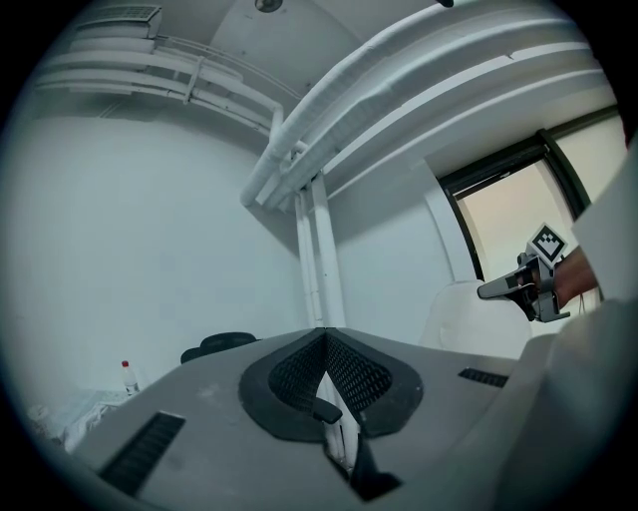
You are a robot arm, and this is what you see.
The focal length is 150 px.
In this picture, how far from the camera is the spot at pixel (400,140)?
Estimated at 70.9 cm.

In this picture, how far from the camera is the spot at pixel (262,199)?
Estimated at 115.0 cm.

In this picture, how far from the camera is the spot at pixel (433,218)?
Estimated at 59.3 cm.

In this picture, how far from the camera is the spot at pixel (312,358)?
Estimated at 8.7 cm.

